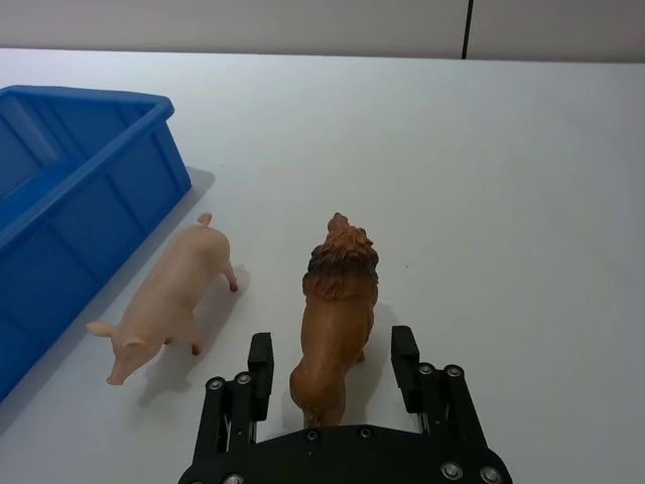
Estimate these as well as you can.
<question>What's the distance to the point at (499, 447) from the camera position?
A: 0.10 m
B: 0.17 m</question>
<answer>B</answer>
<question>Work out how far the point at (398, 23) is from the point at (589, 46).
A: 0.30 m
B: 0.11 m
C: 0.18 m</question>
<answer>C</answer>
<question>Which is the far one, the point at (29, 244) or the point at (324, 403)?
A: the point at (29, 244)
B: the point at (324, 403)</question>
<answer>A</answer>
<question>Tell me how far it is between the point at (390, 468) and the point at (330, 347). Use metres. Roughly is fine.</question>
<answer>0.06 m</answer>
